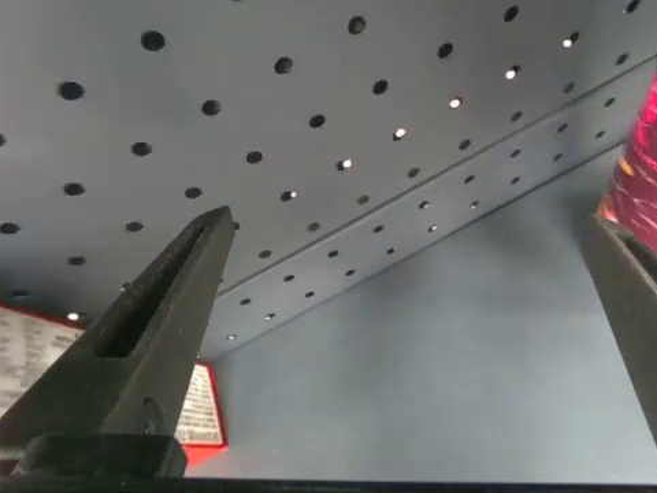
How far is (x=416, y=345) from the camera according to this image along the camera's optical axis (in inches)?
8.11

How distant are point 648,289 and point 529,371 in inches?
4.36

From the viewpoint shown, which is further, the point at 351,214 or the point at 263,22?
the point at 351,214

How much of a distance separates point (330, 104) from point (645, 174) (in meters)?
0.110

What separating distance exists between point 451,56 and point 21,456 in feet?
0.507

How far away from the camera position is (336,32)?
133mm

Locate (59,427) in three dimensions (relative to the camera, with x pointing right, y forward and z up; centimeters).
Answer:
(-3.9, 6.9, -2.7)

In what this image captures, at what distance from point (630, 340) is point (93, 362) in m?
0.108

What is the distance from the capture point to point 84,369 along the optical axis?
0.078 meters

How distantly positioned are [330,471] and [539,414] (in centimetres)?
9.2

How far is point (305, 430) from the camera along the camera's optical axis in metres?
0.202

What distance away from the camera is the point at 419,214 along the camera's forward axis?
0.704 feet

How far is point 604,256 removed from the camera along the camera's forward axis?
0.346ft

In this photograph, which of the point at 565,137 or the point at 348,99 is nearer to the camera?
the point at 348,99

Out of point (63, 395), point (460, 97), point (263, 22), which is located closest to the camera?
point (63, 395)

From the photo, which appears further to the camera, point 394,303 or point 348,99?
point 394,303

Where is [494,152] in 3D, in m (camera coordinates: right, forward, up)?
(0.076, 0.199, 0.043)

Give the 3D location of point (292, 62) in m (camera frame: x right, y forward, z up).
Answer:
(-0.010, 0.136, 0.055)

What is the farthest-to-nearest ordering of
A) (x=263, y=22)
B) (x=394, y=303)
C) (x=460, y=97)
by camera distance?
(x=394, y=303) → (x=460, y=97) → (x=263, y=22)

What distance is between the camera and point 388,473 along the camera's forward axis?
18.6 cm

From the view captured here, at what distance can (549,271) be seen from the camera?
0.203 m

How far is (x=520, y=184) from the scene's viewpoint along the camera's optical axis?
0.745 ft

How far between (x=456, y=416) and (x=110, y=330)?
15.0 centimetres
